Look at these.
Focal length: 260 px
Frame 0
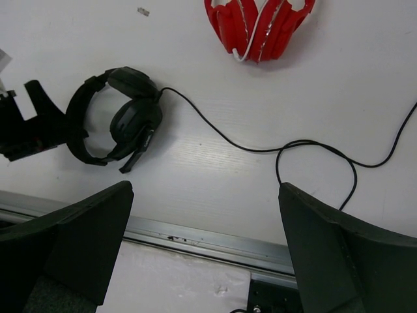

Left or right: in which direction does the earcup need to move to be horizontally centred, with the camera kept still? Right
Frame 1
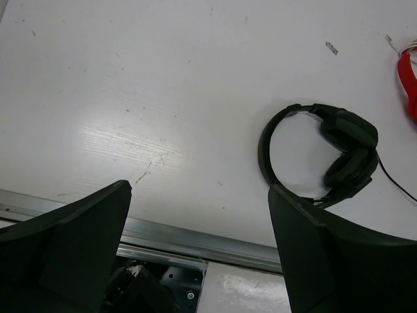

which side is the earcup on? Right
